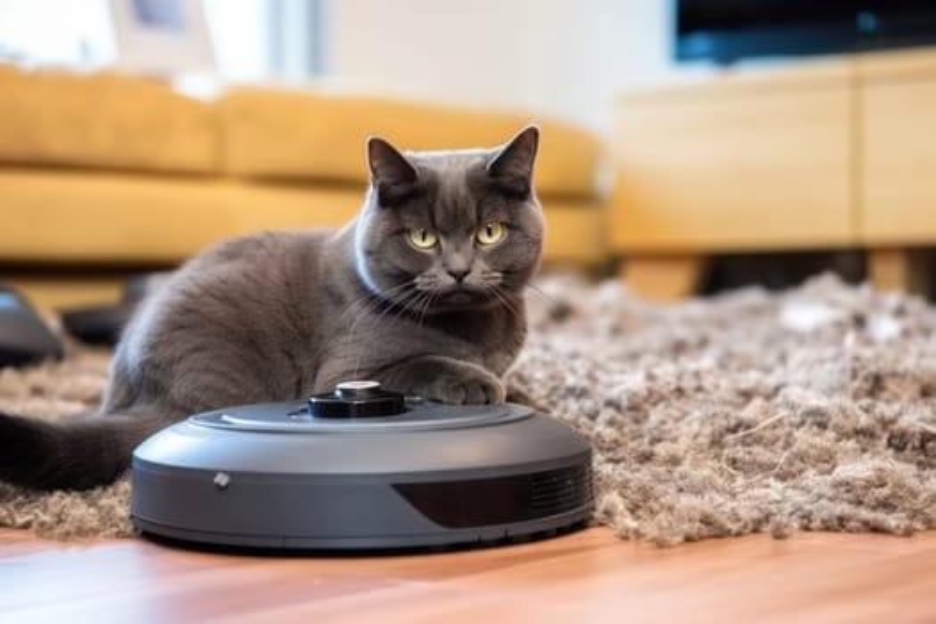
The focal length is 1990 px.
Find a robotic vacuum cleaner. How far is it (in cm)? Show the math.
Pixel: (361, 475)
Opposite edges: (132, 478), (589, 471)
Size in pixels = sqrt((589 - 132)**2 + (478 - 471)**2) = 457 px
Actual size ~ 32.5 cm
Distance = focal length * actual size / size in pixels = 1990 * 32.5 / 457 = 141.5 cm
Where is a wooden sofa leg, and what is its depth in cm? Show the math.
Pixel: (664, 275)
Opposite edges: (621, 275), (701, 275)
Size in pixels = 701 - 621 = 80 px
Actual size ~ 14.2 cm
Distance = focal length * actual size / size in pixels = 1990 * 14.2 / 80 = 353.2 cm
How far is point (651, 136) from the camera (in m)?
3.475
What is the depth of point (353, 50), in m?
3.955
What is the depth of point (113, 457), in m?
1.601
